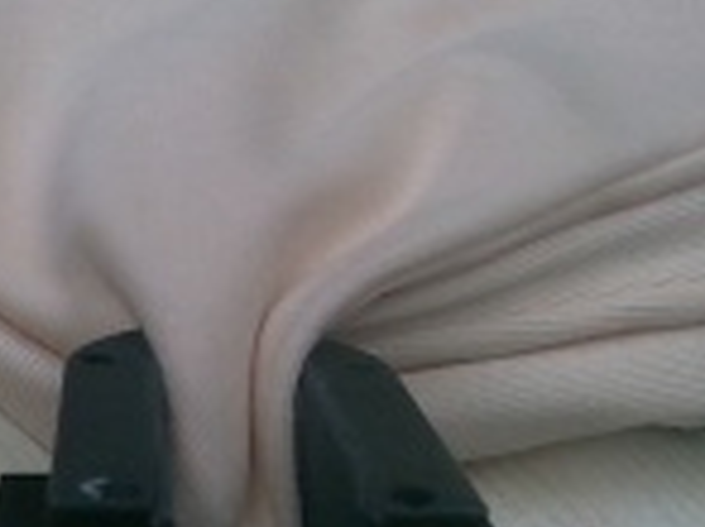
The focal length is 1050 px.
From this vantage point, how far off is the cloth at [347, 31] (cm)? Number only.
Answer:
15
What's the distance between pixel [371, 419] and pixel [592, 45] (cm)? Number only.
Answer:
8
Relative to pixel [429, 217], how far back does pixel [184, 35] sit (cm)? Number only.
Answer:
3
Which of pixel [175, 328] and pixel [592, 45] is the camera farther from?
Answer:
pixel [592, 45]
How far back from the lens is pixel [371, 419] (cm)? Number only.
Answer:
8
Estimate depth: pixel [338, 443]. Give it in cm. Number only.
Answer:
8
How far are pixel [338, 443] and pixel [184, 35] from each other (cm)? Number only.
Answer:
8
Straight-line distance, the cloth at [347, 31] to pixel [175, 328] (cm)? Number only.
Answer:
7
